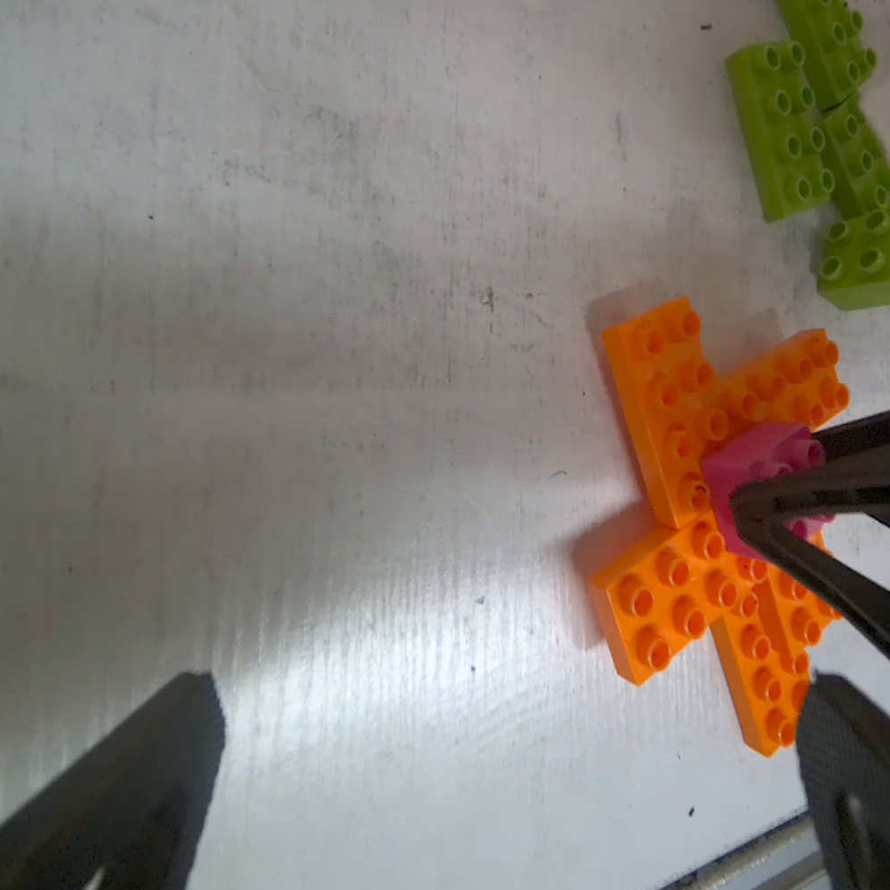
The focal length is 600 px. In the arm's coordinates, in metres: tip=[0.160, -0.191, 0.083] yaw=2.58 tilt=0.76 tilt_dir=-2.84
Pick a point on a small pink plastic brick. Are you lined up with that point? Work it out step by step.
Small pink plastic brick: at (777, 449)
Where the gripper would land if it went straight down: (365, 595)
Gap right in the picture ≈ 0.116 m
Gap up in the picture ≈ 0.034 m
Picture right, in the arm's axes = (cos(yaw), sin(yaw)) = (cos(2.58), sin(2.58)) = (-0.846, 0.533)
Picture up, in the arm's axes = (-sin(yaw), cos(yaw)) = (-0.533, -0.846)
Move = gap right * picture right + gap up * picture up = 0.116 * (-0.846, 0.533) + 0.034 * (-0.533, -0.846) = (-0.116, 0.033) m
Goal = tip + move = (0.160, -0.191) + (-0.116, 0.033) = (0.044, -0.158) m
Length of the move = sqrt((-0.116)^2 + 0.033^2) = 0.121 m
Lined up (within 0.02 m)? 0.121 >= 0.02, so no
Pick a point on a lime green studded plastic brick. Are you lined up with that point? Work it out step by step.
Lime green studded plastic brick: at (878, 245)
Where the gripper would land if it went straight down: (365, 595)
Gap right in the picture ≈ 0.195 m
Gap up in the picture ≈ 0.107 m
Picture right, in the arm's axes = (cos(yaw), sin(yaw)) = (cos(2.58), sin(2.58)) = (-0.846, 0.533)
Picture up, in the arm's axes = (-sin(yaw), cos(yaw)) = (-0.533, -0.846)
Move = gap right * picture right + gap up * picture up = 0.195 * (-0.846, 0.533) + 0.107 * (-0.533, -0.846) = (-0.222, 0.013) m
Goal = tip + move = (0.160, -0.191) + (-0.222, 0.013) = (-0.062, -0.178) m
Length of the move = sqrt((-0.222)^2 + 0.013^2) = 0.222 m
Lined up (within 0.02 m)? 0.222 >= 0.02, so no
